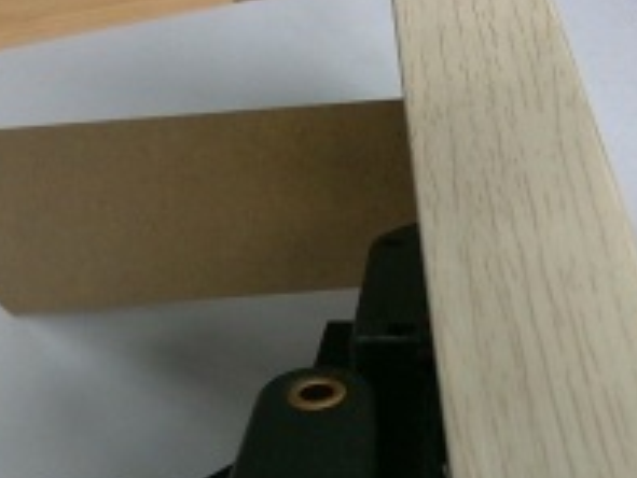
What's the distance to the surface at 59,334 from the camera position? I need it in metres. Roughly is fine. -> 0.25
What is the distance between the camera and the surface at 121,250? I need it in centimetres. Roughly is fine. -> 23
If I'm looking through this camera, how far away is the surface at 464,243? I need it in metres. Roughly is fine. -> 0.08
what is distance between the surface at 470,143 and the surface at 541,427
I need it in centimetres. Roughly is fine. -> 4
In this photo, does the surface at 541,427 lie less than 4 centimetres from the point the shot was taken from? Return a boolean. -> false
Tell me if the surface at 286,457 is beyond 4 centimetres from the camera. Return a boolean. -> true
